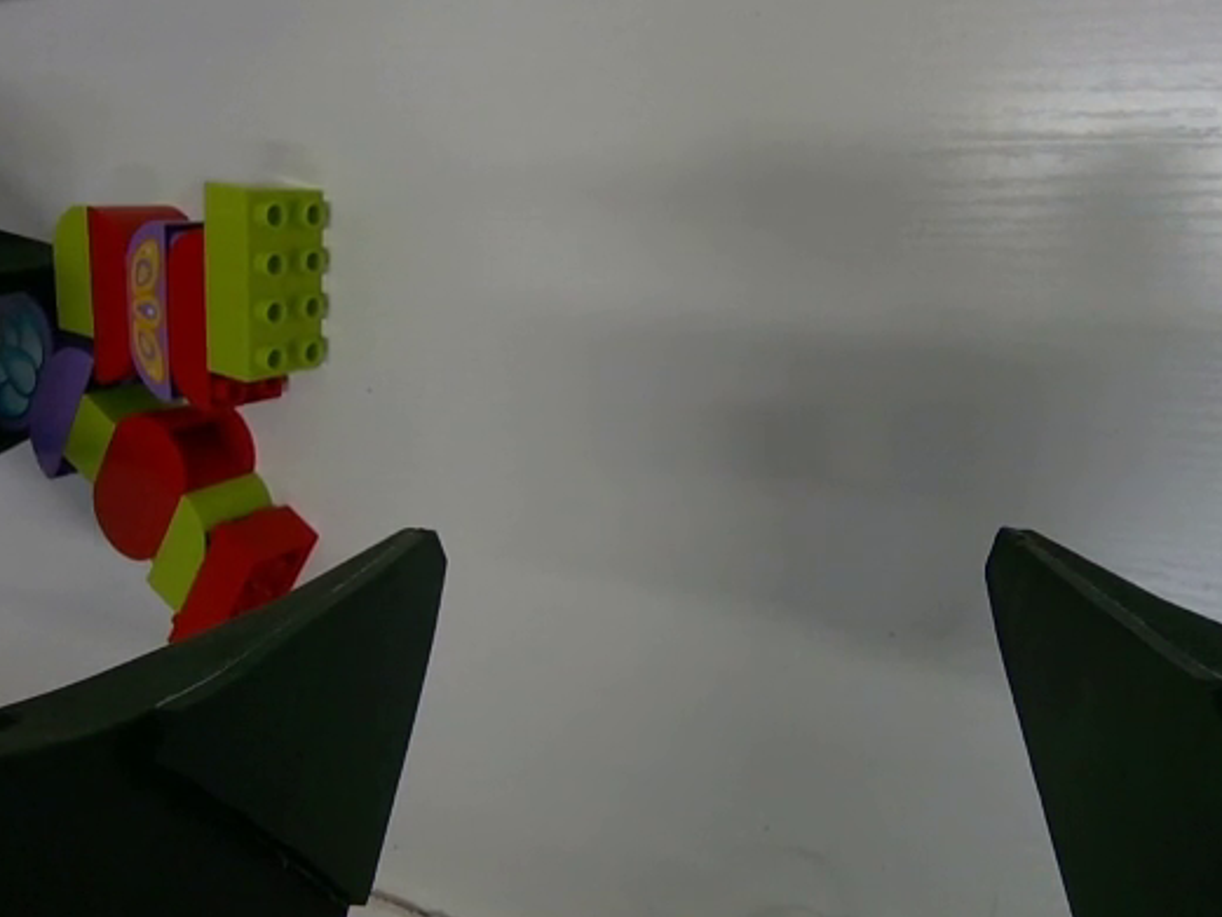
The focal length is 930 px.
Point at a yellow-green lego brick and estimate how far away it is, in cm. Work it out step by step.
Location: (261, 233)
Edges: (266, 188), (266, 376)
Apparent size = 376 - 188 = 188 px
Actual size ≈ 6.1 cm
Depth = focal length * actual size / apparent size = 930 * 6.1 / 188 = 30.2 cm
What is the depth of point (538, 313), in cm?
29.2
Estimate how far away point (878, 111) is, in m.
0.239
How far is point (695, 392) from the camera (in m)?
0.276
